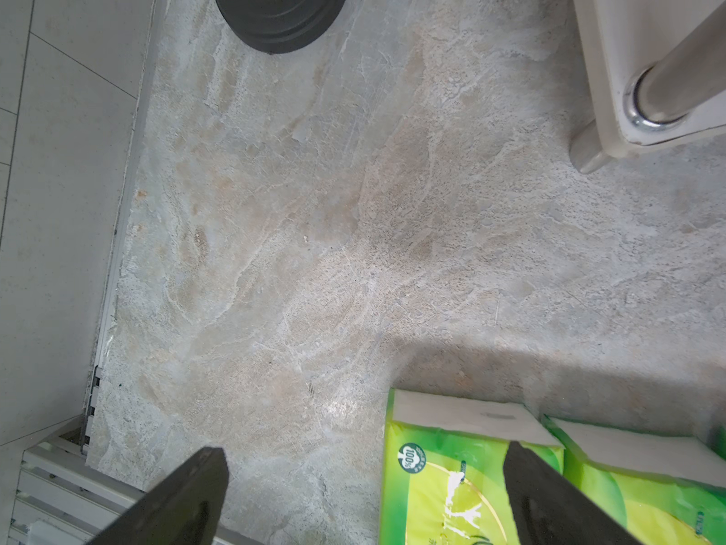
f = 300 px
**Question:** The spot at pixel <396, 187> and the spot at pixel <609, 471>: which of them is farther from the lens?
**Answer:** the spot at pixel <396, 187>

**Question:** Estimate, in the real 3D scene, the distance from the spot at pixel <633, 116> to the spot at pixel <158, 188>. Measure in inches.
**Answer:** approx. 13.1 in

**Question:** Please estimate how far the spot at pixel <78, 280> lies from the spot at pixel <495, 353>. Measure in inches.
**Answer:** approx. 15.2 in

